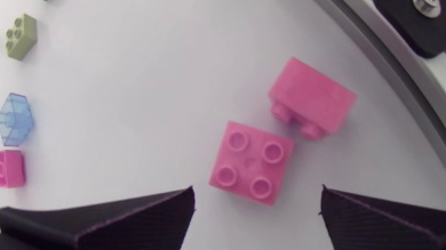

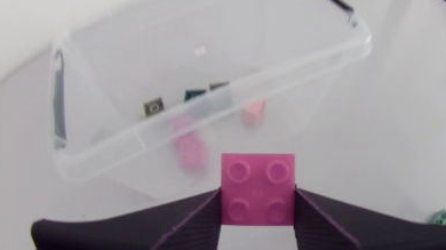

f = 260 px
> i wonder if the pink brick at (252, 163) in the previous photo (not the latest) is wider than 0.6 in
yes
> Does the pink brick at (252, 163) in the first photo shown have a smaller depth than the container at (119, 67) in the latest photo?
yes
